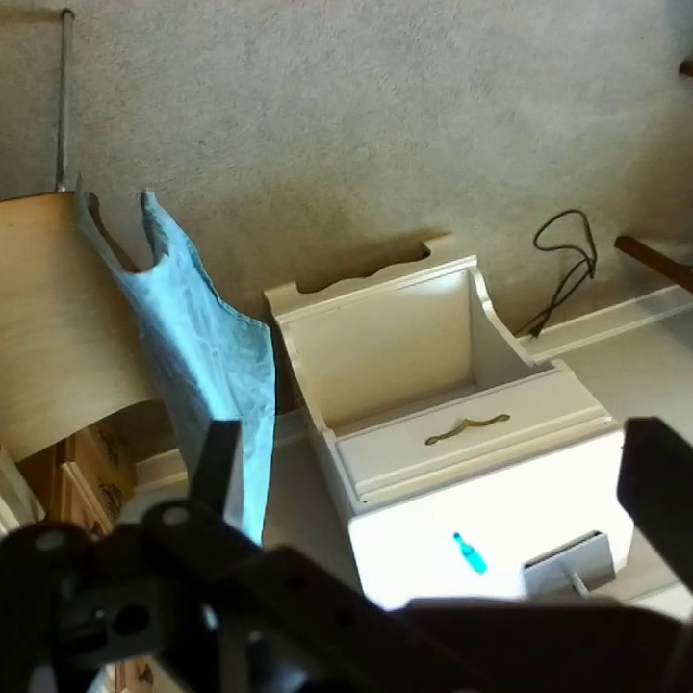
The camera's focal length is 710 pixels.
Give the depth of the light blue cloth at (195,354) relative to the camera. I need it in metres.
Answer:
Somewhere near 0.63 metres.
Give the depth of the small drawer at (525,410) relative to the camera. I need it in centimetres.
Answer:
Its depth is about 111 centimetres.
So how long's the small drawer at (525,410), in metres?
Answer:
0.41 metres end to end.
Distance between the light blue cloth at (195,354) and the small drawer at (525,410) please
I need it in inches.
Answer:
Roughly 26 inches.
